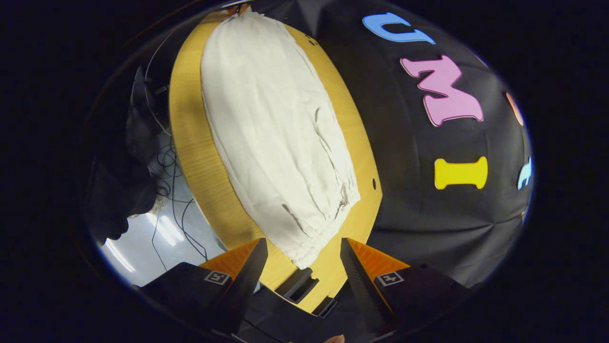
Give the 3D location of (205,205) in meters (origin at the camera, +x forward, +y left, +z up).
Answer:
(0.127, 0.101, -0.034)

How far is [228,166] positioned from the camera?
15.5cm

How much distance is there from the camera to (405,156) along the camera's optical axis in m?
0.65

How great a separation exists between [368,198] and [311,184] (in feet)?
1.27

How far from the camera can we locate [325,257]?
0.856 feet

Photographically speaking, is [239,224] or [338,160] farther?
[338,160]

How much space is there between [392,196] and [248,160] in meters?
0.87

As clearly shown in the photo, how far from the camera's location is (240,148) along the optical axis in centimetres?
16.4

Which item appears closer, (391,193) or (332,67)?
(332,67)

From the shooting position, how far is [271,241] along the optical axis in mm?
177

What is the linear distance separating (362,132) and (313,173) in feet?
1.69

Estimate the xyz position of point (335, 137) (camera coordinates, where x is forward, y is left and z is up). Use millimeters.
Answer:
(368, -75, 108)

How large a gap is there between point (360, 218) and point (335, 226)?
18.9 centimetres

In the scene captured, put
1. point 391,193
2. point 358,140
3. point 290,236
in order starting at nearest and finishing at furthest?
point 290,236 < point 358,140 < point 391,193

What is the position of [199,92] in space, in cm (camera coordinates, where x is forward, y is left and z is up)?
(12.6, 13.0, 11.6)

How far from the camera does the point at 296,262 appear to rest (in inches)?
7.78

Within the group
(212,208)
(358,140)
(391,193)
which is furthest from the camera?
(391,193)

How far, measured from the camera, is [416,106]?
1.567 ft

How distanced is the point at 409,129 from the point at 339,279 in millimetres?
726

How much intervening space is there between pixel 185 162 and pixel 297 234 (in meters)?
0.18

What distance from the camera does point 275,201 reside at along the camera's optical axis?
0.19 meters

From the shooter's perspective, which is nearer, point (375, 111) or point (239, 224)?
point (239, 224)

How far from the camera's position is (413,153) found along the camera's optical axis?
0.60 meters
